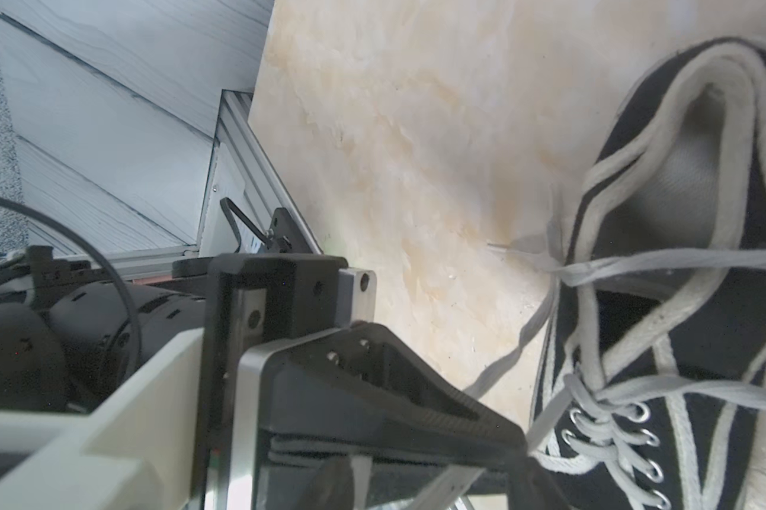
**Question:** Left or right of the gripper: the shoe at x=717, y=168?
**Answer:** Right

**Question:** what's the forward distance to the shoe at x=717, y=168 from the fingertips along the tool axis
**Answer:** ~5.6 cm

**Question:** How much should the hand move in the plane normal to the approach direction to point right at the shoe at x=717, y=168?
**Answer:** 8.7 cm right and 5.1 cm up

